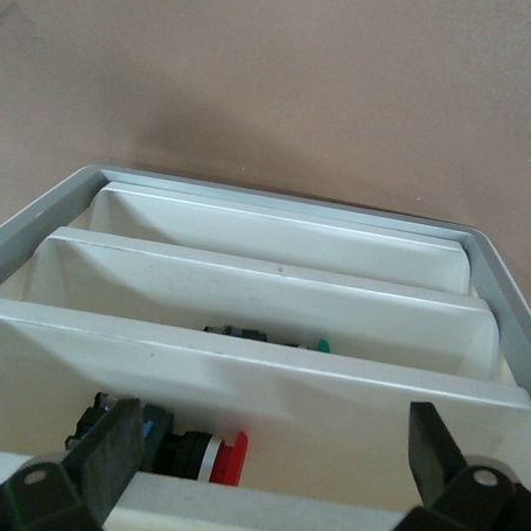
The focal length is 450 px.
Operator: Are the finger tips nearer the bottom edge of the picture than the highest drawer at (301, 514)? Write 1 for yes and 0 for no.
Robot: 0
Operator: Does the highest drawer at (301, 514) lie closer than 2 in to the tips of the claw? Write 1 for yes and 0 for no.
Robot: 1
